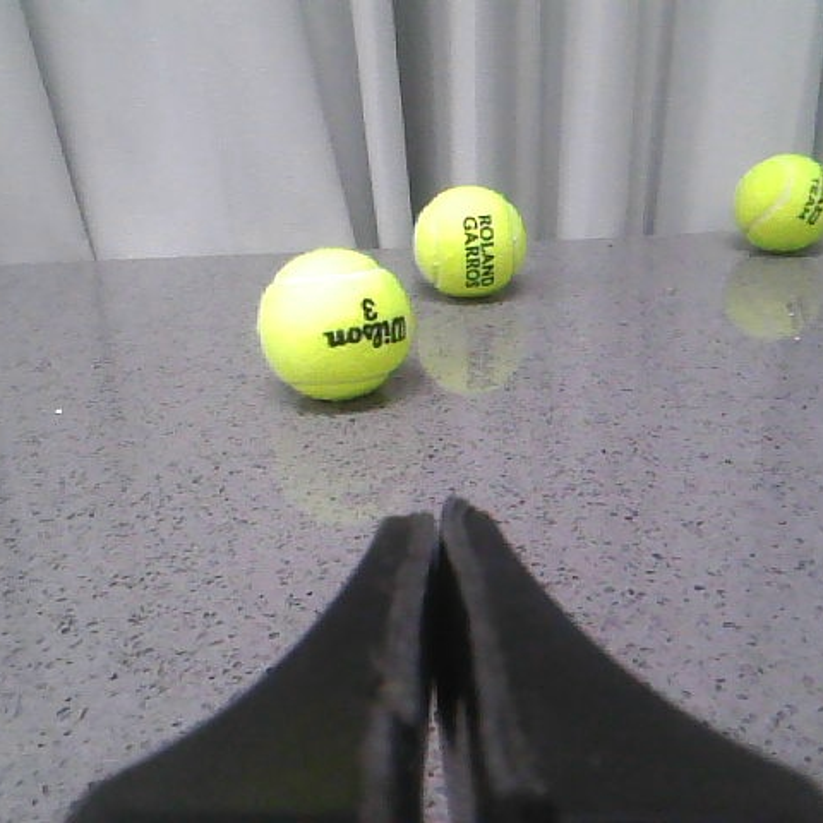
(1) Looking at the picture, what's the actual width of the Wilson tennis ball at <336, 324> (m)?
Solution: 0.064 meters
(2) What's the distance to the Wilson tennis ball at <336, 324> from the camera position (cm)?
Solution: 34.6 centimeters
